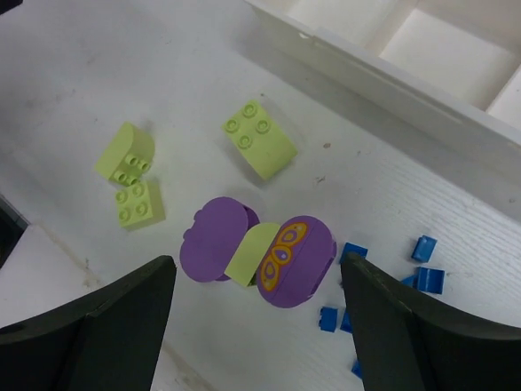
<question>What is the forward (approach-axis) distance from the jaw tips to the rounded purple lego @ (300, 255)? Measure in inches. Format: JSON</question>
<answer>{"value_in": 1.8}</answer>
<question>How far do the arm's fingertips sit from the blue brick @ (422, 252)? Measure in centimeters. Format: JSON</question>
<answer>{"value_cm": 12.8}</answer>
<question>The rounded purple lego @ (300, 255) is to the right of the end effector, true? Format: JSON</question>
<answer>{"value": true}</answer>
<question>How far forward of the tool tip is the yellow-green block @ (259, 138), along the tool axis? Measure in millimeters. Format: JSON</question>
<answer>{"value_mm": 112}</answer>
